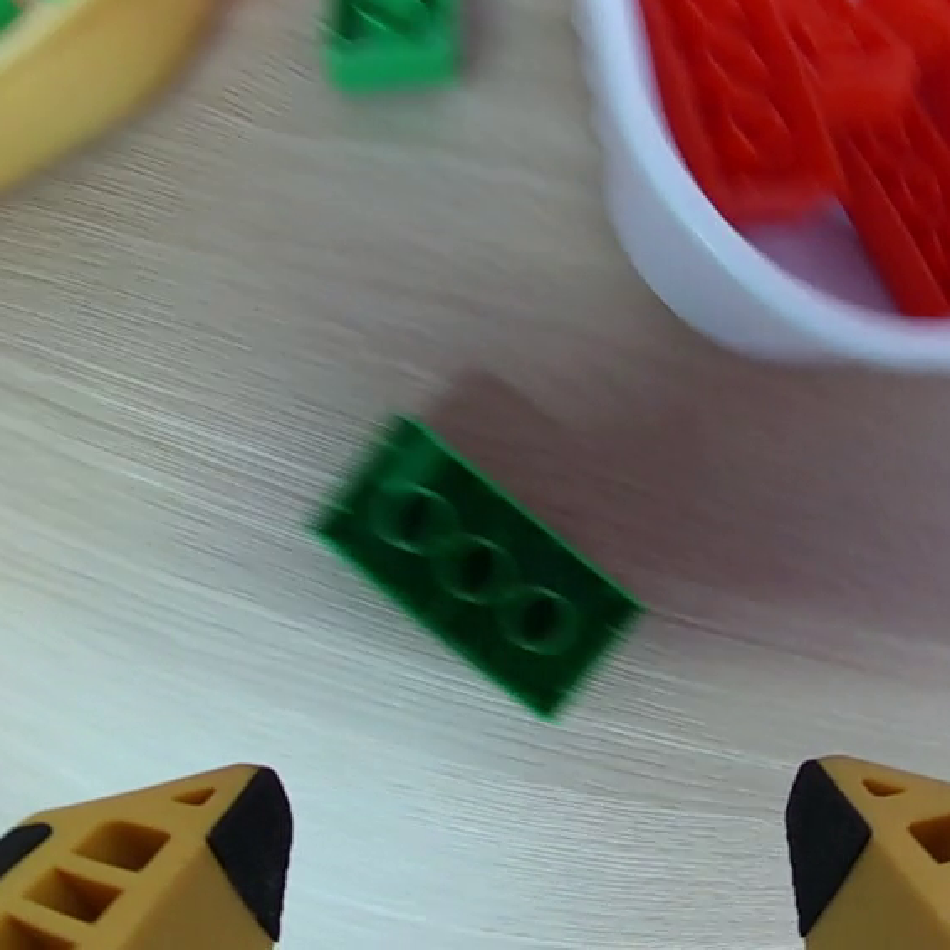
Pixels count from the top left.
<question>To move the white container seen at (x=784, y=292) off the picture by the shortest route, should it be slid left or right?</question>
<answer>Right</answer>
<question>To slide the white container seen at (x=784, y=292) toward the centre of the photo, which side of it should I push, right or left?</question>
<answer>Right</answer>
